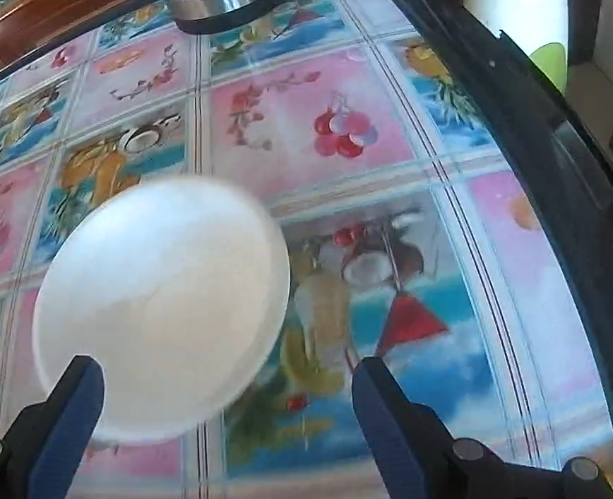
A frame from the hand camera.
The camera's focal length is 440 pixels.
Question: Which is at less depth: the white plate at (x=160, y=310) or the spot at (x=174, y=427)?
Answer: spot at (x=174, y=427)

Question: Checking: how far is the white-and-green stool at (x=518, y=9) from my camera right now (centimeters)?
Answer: 79.7

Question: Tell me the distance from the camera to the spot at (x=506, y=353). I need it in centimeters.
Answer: 17.7

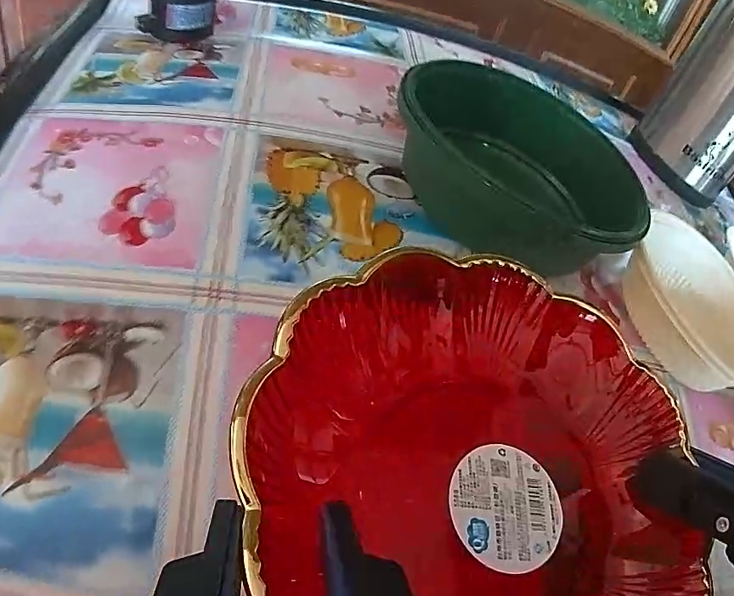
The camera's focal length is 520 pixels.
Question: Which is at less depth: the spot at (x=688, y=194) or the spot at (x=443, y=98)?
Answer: spot at (x=443, y=98)

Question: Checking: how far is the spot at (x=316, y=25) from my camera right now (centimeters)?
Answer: 46.0

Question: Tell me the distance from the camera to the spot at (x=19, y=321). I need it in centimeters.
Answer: 19.8

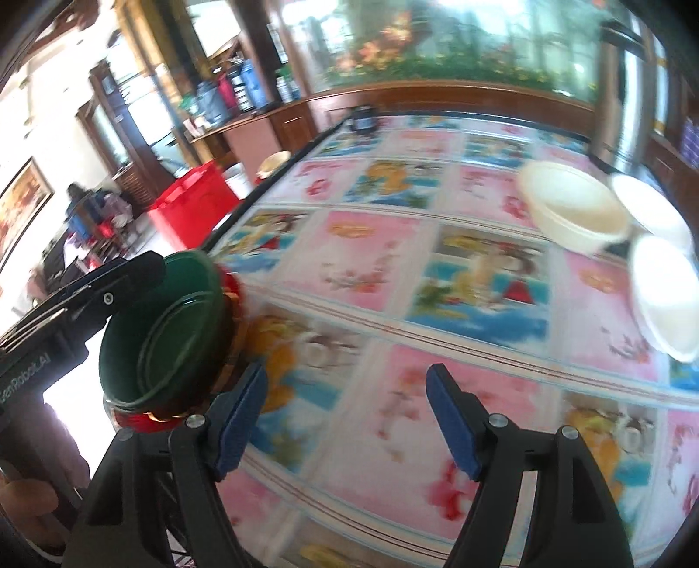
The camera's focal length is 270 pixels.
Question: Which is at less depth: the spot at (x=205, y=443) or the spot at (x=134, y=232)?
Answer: spot at (x=205, y=443)

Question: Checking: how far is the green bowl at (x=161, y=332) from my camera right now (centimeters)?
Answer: 26.2

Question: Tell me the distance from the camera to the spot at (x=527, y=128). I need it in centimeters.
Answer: 38.9

